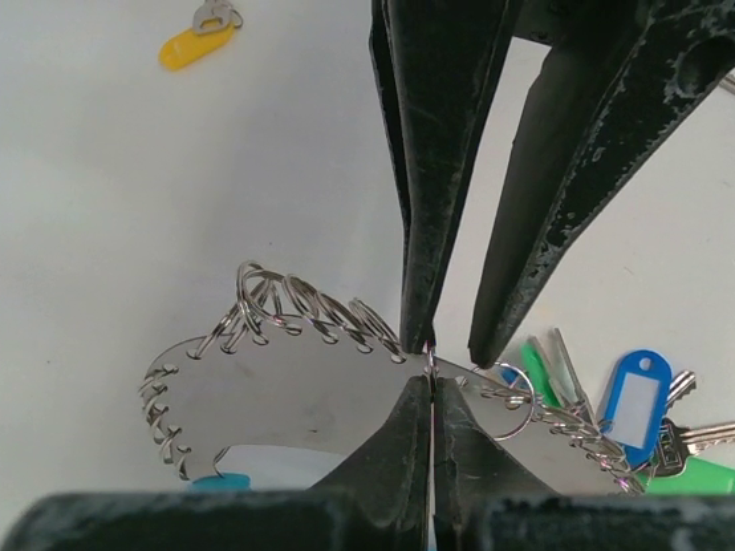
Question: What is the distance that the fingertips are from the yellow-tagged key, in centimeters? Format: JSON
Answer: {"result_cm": 28.7}

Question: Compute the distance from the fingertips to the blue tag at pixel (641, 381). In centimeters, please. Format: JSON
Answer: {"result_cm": 12.4}

